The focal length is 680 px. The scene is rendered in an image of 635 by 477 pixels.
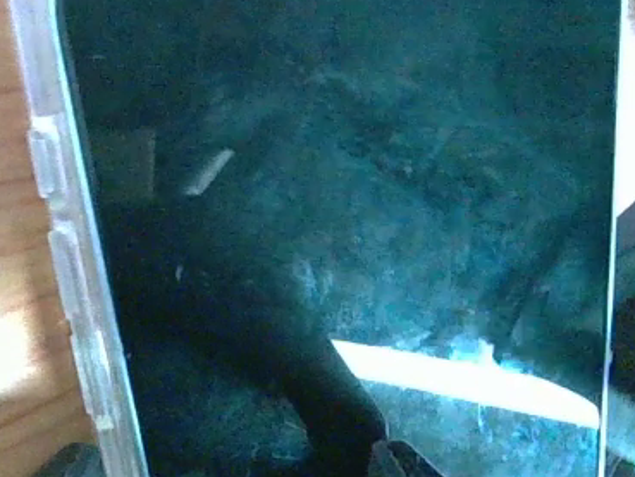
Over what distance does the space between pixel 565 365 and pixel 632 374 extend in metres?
0.036

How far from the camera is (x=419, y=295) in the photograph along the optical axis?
116mm

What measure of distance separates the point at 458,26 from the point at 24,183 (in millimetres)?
72

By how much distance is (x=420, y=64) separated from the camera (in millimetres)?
108

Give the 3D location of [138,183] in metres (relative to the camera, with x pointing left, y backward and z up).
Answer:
(0.023, -0.086, 0.007)

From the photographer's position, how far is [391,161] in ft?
0.356

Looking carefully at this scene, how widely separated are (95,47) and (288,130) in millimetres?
30

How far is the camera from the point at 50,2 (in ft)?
0.242

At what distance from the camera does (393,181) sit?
0.359ft

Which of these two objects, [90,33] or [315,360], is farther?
[315,360]

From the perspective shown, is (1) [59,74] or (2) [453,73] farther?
(2) [453,73]

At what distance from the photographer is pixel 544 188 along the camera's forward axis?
0.420 ft

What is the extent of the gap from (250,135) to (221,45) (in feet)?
0.042

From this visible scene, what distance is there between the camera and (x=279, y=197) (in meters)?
0.099

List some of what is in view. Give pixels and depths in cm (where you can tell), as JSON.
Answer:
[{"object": "dark screen", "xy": [351, 166], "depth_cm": 10.5}, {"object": "clear case", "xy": [50, 166]}]

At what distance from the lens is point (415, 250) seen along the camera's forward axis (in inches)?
4.50

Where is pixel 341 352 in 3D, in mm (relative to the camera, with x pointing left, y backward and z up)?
(-4, -110, -18)

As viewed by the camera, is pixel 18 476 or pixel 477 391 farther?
pixel 477 391
